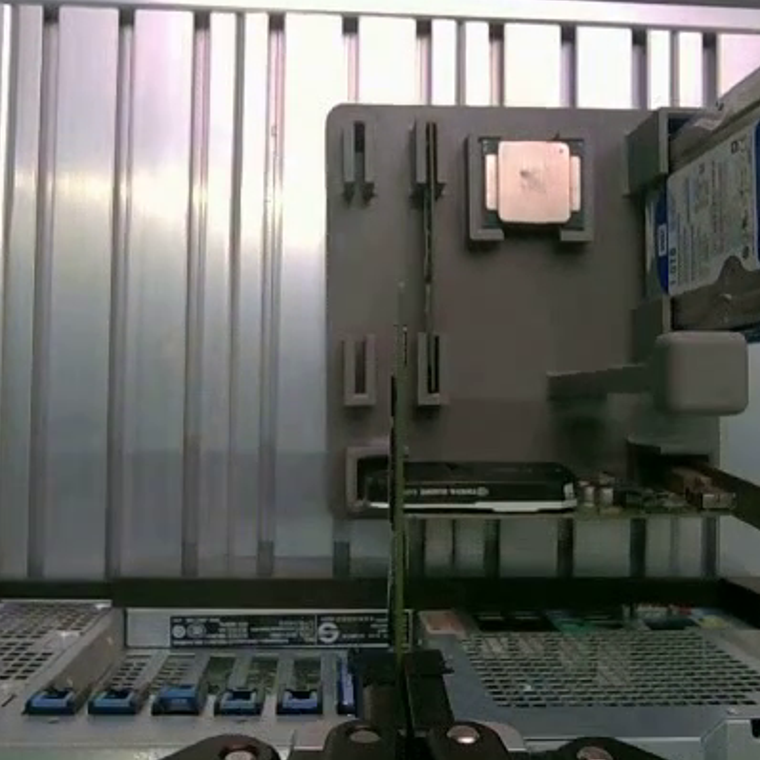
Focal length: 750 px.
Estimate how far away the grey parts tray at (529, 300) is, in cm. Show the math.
Real span ≈ 16.0 cm
Edge pixels: (329, 309), (631, 309)
Apparent span = 631 - 329 = 302 px
Depth = focal length · real span / apparent span = 750 · 16.0 / 302 = 39.7 cm
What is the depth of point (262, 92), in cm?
40.1
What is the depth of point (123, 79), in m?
0.40
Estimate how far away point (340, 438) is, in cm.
39.3
